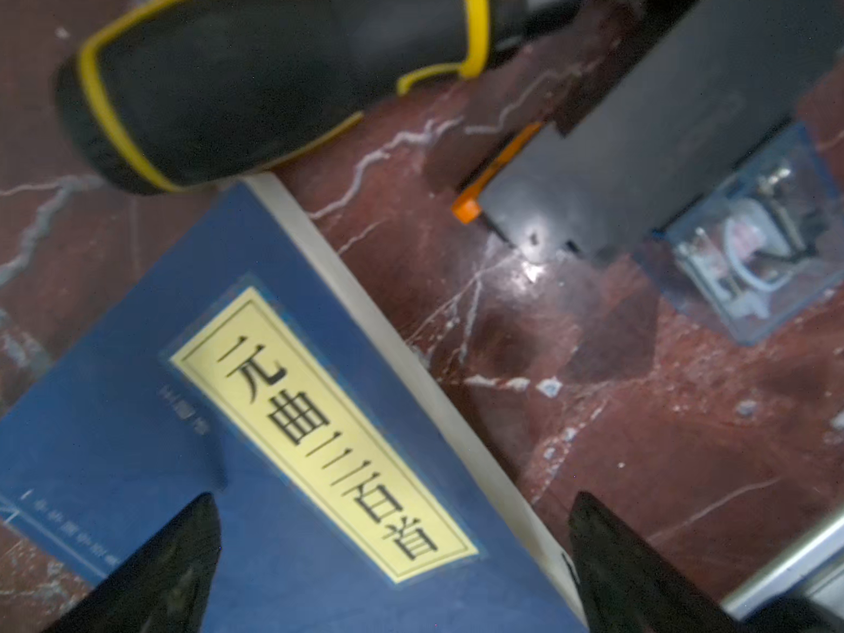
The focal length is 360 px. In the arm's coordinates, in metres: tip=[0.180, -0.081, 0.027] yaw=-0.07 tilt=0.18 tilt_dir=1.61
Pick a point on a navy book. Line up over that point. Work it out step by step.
Navy book: at (243, 386)
Going straight down, the gripper lands at: (393, 492)
Gap right in the image ≈ -0.038 m
Gap up in the image ≈ 0.029 m
Image right, in the arm's axes = (cos(yaw), sin(yaw)) = (cos(-0.07), sin(-0.07)) = (0.998, -0.070)
Image up, in the arm's axes = (-sin(yaw), cos(yaw)) = (0.070, 0.998)
Move = gap right × image right + gap up × image up = -0.038 × (0.998, -0.070) + 0.029 × (0.070, 0.998) = (-0.036, 0.032) m
Target = tip + move = (0.180, -0.081) + (-0.036, 0.032) = (0.144, -0.049) m
Distance to move = √((-0.036)² + 0.032²) = 0.048 m
Lined up before moving (within 0.02 m)? 0.048 ≥ 0.02, so no
